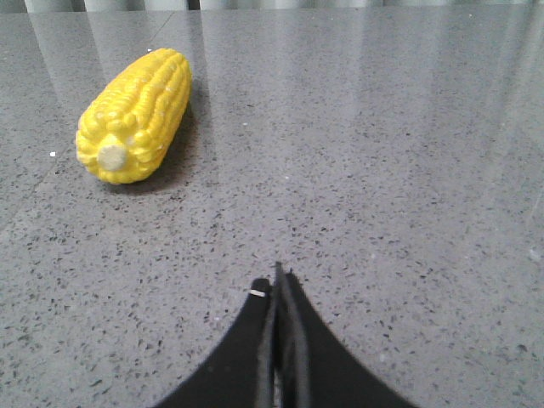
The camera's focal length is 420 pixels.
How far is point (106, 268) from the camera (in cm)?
19.3
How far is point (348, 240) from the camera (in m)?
0.205
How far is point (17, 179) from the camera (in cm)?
25.5
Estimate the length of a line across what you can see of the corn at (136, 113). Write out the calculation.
Actual size ≈ 5.1 cm
Opposite edges: (106, 86), (170, 143)
Apparent size = √((170 − 106)² + (143 − 86)²) = 86 px
